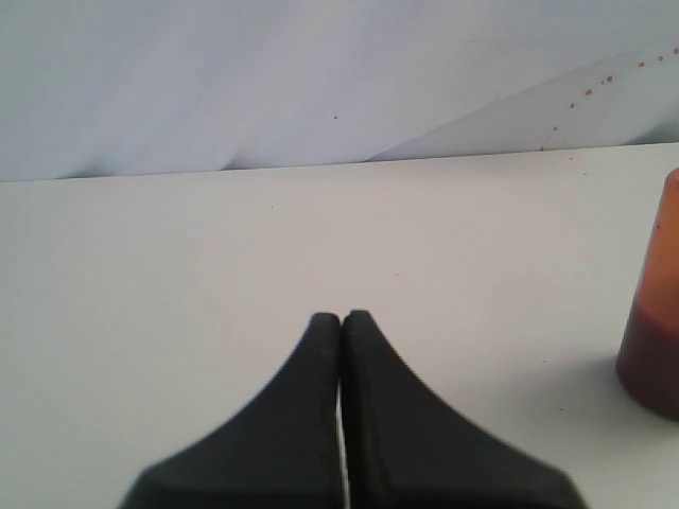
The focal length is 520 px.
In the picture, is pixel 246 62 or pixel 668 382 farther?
pixel 246 62

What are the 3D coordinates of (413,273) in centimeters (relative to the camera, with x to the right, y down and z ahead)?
(6.9, 3.8, 47.7)

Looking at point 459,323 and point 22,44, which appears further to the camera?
point 22,44

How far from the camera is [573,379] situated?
1.185ft

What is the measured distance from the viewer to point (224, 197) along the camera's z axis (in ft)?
2.040

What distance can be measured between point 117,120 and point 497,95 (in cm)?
45.8

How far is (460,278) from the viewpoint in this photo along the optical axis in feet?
1.531

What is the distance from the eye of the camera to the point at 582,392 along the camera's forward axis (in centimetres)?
35.0

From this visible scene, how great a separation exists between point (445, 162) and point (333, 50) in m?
0.210

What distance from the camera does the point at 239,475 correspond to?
6.1cm

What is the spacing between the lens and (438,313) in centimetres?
42.6

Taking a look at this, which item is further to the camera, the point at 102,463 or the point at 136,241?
the point at 136,241

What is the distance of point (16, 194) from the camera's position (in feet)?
2.133

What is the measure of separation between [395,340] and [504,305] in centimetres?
10.2

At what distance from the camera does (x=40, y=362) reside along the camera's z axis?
1.296 feet

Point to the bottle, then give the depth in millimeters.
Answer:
(654, 308), 305 millimeters

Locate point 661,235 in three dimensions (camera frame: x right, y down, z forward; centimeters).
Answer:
(17.7, 0.3, 28.9)

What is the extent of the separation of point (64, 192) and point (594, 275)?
59.7 centimetres
